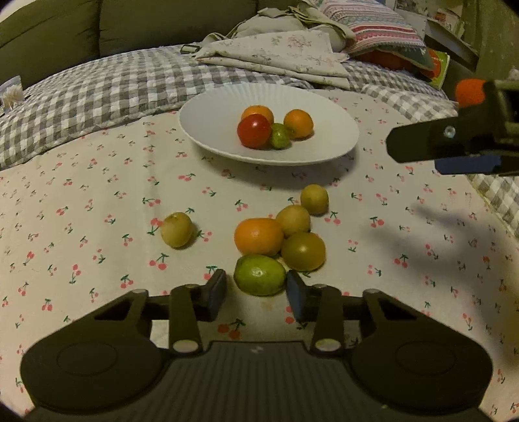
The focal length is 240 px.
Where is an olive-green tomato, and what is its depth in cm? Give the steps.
Pixel: (302, 251)
Endpoints: (281, 252), (326, 252)
Size in the image = 326 - 281 = 45 px
True size ≈ 3.4 cm
Depth = focal length × true size / size in the image = 240 × 3.4 / 45 = 18.1 cm
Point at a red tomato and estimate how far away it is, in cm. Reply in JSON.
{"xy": [254, 130], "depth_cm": 24.6}
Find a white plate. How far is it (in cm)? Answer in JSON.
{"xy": [208, 130], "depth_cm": 26.6}
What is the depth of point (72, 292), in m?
0.148
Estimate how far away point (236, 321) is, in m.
0.150
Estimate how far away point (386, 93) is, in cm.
37.3
